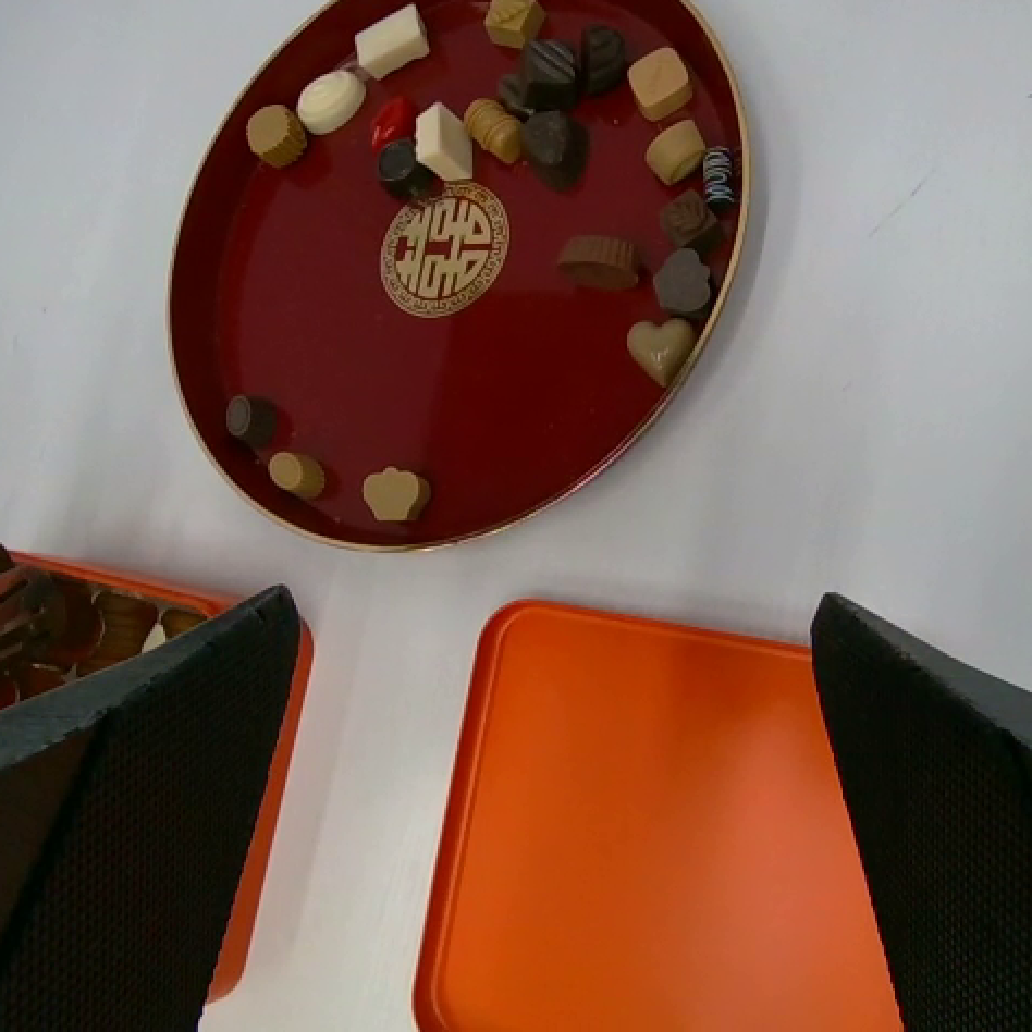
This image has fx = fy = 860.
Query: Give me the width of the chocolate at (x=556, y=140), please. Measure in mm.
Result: 29 millimeters.
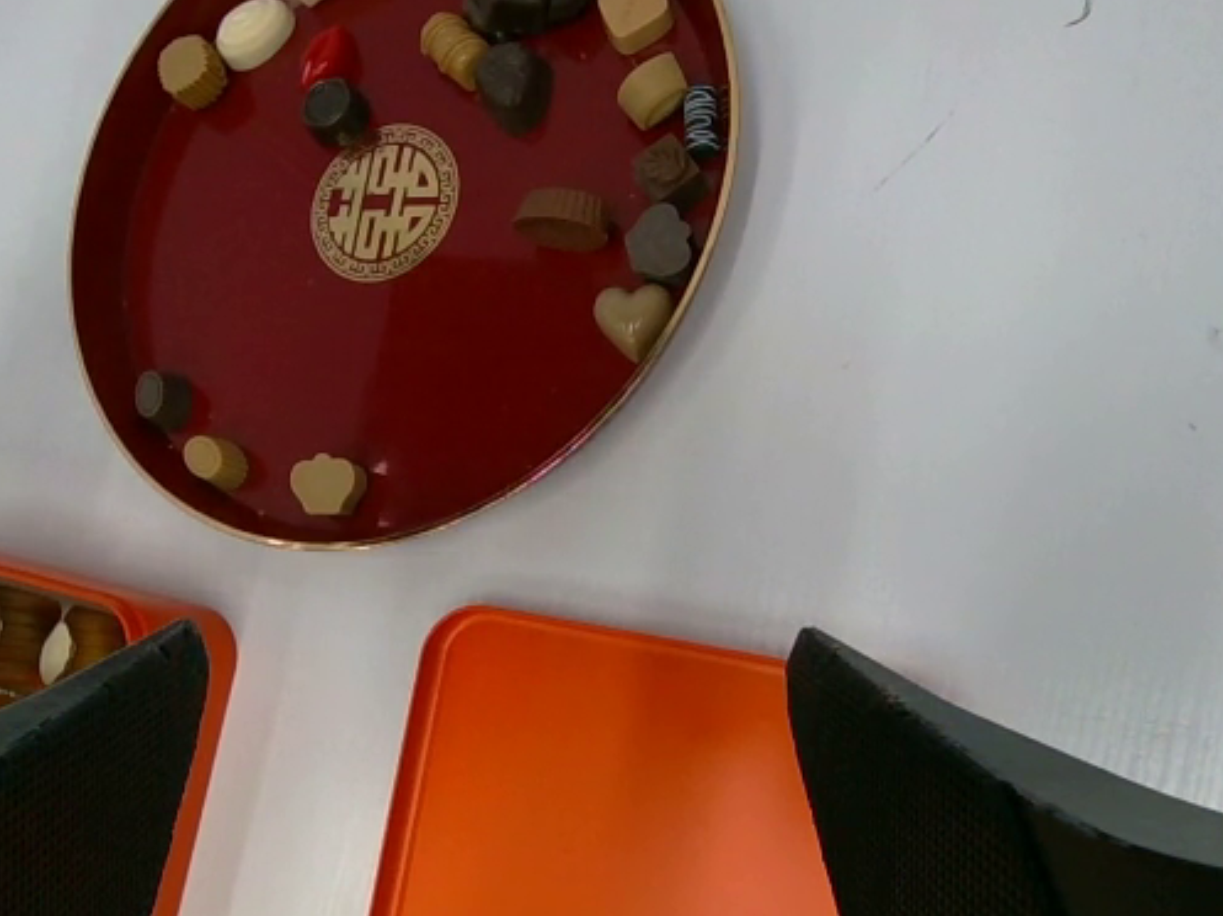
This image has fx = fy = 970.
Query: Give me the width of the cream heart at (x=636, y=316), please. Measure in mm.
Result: 26 millimeters.
